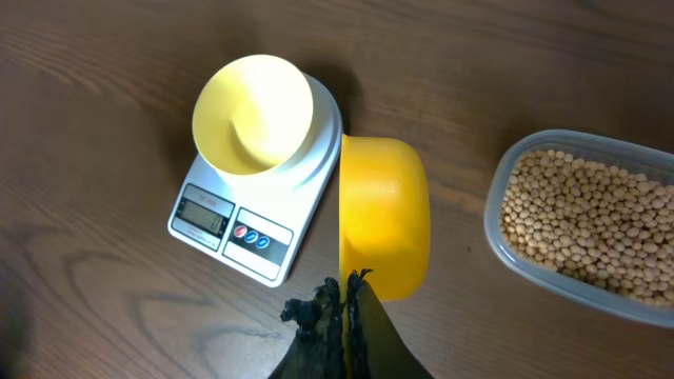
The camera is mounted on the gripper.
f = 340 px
Could you estimate how far the point at (306, 18) is from the camera in centimeters? A rough figure will do.
42 cm.

Camera distance of the point at (75, 308) in centimeters? A rough figure will do.
40 cm.

Guess how far the point at (483, 250) is from the lens. Give it in centimeters. A rough figure will do.
32 cm.

How much distance separates the camera from the point at (164, 141) in centimeters? A rough figure will do.
43 cm.

Depth-wise, the point at (87, 200) or the point at (233, 99): which comes first?
The point at (233, 99).

